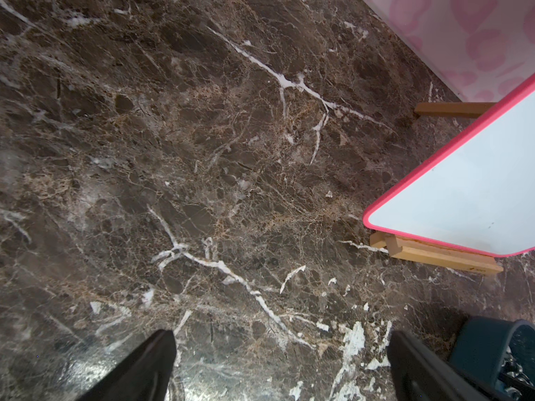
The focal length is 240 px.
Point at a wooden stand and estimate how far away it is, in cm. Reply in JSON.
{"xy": [411, 249], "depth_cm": 26.3}
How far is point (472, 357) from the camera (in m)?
0.323
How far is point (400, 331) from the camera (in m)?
0.089
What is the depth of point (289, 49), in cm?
29.9
